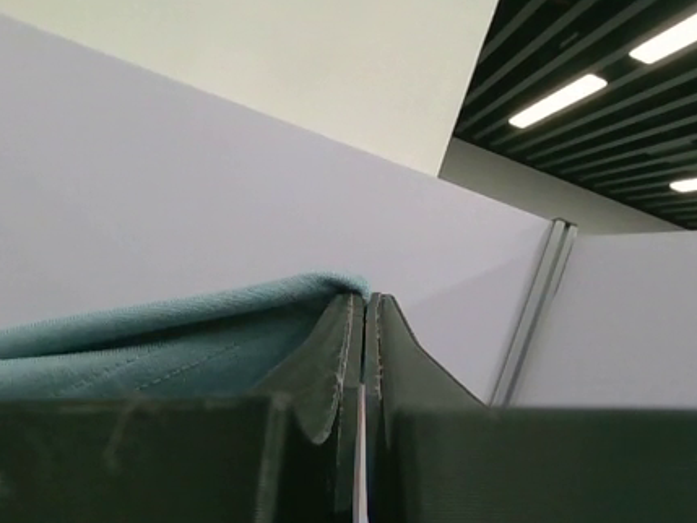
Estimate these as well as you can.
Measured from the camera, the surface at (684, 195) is 4.357 meters away.
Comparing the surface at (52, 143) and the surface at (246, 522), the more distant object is the surface at (52, 143).
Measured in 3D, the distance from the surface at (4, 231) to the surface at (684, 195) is 4.527 meters.
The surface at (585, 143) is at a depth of 4.192 meters.
